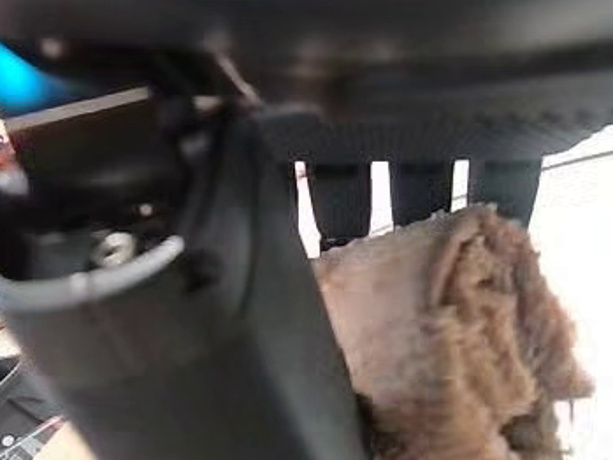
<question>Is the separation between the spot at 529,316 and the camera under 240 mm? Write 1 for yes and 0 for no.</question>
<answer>1</answer>
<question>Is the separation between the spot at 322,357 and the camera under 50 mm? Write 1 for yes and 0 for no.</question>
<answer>0</answer>
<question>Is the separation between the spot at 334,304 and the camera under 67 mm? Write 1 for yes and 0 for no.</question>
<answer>0</answer>
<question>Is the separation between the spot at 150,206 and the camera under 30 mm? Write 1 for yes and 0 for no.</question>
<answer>0</answer>
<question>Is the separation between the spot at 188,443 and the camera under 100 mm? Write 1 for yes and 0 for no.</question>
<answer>1</answer>
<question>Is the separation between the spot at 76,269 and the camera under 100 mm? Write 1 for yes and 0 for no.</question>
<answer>1</answer>
